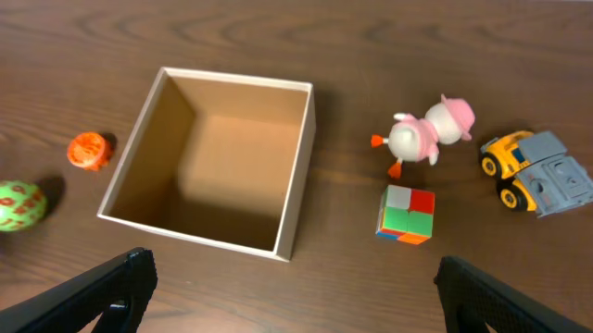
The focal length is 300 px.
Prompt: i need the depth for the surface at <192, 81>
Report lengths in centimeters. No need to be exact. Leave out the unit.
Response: 36

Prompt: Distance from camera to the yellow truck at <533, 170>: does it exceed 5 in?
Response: Yes.

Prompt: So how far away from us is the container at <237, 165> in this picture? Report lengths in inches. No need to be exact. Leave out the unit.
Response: 16

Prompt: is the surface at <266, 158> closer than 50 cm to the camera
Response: Yes.

